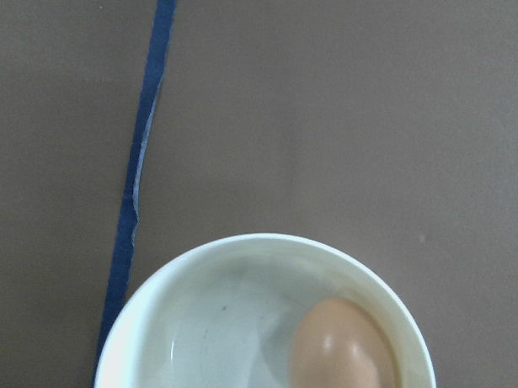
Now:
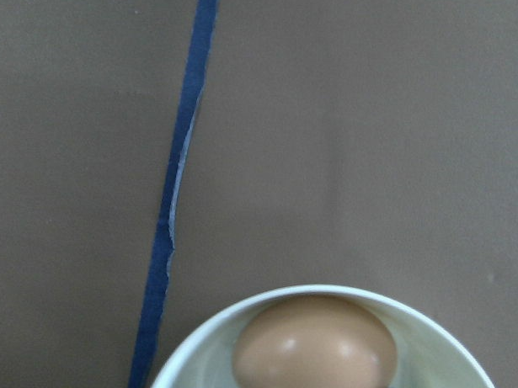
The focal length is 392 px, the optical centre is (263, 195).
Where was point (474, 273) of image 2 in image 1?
[408, 235]
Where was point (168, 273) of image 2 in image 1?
[133, 244]
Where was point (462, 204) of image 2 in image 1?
[396, 174]
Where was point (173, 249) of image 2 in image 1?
[137, 221]
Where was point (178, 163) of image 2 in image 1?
[141, 144]
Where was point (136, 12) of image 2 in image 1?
[101, 7]
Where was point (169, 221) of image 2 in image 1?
[133, 196]
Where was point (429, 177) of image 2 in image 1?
[367, 151]
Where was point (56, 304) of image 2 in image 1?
[28, 276]
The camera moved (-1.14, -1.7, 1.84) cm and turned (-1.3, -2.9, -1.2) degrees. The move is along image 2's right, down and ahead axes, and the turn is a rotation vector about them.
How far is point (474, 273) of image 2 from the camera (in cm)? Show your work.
Match in image 1: (408, 235)
Lens distortion: small
With the camera's turn undone = (408, 235) rotated by (1.3, 2.9, 1.2) degrees = (430, 230)
Shift in x = 430 − 474 = -44 px
Pixels from centre = 430 − 263 = 167 px
Depth = (focal length × move right − pixels from centre × move ahead) / shift = (392 × (-1.14) − 167 × 1.84) / (-44) = (-446.88 − 307.28) / (-44) = -754.16 / (-44) = 17.1 cm
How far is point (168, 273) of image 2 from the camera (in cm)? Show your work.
Match in image 1: (133, 244)
Lens distortion: small
With the camera's turn undone = (133, 244) rotated by (1.3, 2.9, 1.2) degrees = (154, 232)
Shift in y = 232 − 273 = -41 px
Pixels from centre = 232 − 195 = 37 px
Depth = (focal length × move down − pixels from centre × move ahead) / shift = (392 × (-1.7) − 37 × 1.84) / (-41) = (-666.4 − 68.08) / (-41) = -734.48 / (-41) = 17.9 cm
